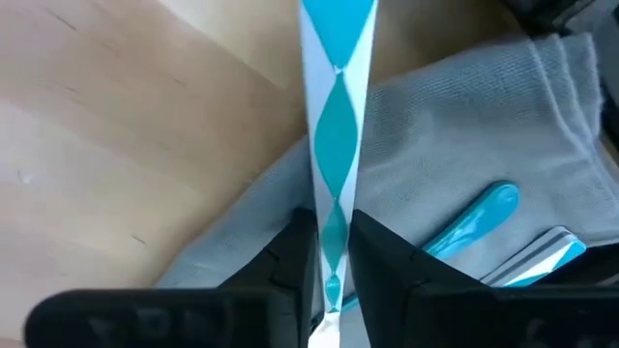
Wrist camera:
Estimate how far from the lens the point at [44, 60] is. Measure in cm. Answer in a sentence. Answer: Along the camera's viewing axis, the point at [44, 60] is 7.6 cm out.
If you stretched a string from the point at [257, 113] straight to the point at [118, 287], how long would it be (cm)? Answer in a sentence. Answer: The distance of the point at [257, 113] from the point at [118, 287] is about 9.6 cm.
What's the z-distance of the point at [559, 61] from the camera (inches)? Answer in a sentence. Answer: The camera sees the point at [559, 61] at a depth of 3.4 in.
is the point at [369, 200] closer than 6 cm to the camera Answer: No.
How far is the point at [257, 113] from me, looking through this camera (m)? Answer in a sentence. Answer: In camera coordinates, the point at [257, 113] has a depth of 0.093 m.
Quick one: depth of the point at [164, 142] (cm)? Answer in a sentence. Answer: The estimated depth of the point at [164, 142] from the camera is 9.4 cm.
